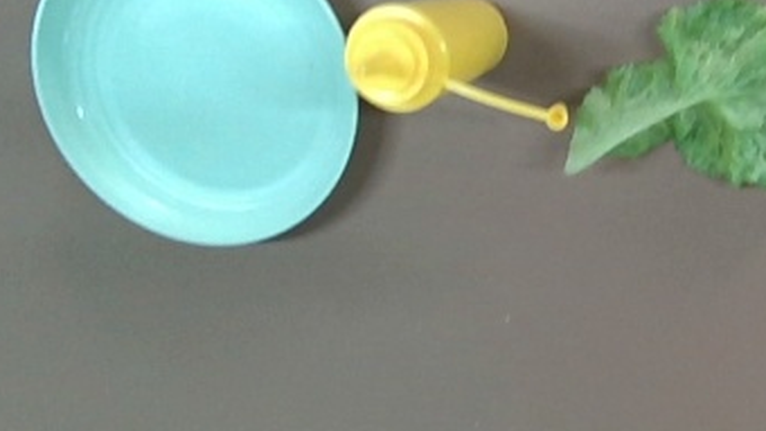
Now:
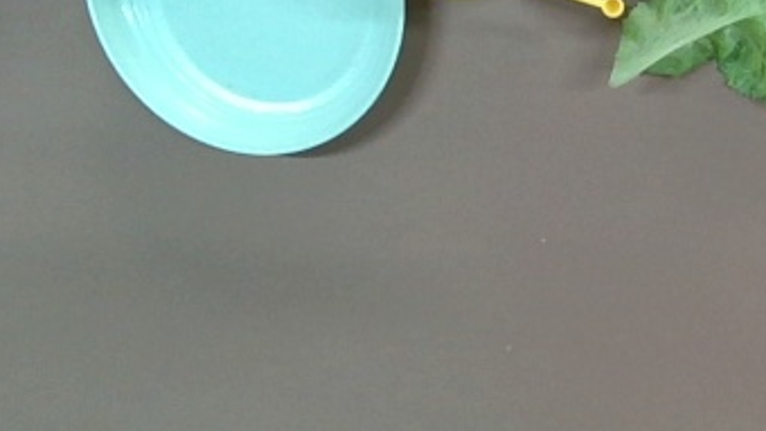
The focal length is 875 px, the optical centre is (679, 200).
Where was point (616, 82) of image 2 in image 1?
[571, 170]
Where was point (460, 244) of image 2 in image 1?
[425, 325]
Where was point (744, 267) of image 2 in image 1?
[709, 341]
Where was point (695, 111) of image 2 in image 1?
[654, 190]
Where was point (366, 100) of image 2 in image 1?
[324, 187]
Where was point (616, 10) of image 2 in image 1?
[560, 121]
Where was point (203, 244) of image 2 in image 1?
[167, 330]
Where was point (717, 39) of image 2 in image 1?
[673, 121]
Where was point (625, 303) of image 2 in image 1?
[591, 378]
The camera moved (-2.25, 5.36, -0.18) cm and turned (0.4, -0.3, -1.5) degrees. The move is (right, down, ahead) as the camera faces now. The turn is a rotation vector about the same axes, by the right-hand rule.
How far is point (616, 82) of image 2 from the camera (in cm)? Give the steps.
In image 1: (571, 170)
Lens distortion: small
Without the rotation = (571, 170) rotated by (-0.4, 0.3, 1.5) degrees = (576, 173)
Parallax in y = 173 - 82 = 91 px
Pixels from centre = 173 - 200 = -27 px
Depth = (focal length * move down - pixels from centre * move ahead) / parallax = (875 * 5.36 - (-27) * (-0.18)) / 91 = (4690 - 4.86) / 91 = 4685.14 / 91 = 51.5 cm
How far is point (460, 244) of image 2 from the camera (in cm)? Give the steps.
In image 1: (425, 325)
Lens distortion: small
Without the rotation = (425, 325) rotated by (-0.4, 0.3, 1.5) degrees = (426, 324)
Parallax in y = 324 - 244 = 80 px
Pixels from centre = 324 - 200 = 124 px
Depth = (focal length * move down - pixels from centre * move ahead) / parallax = (875 * 5.36 - 124 * (-0.18)) / 80 = (4690 - (-22.32)) / 80 = 4712.32 / 80 = 58.9 cm
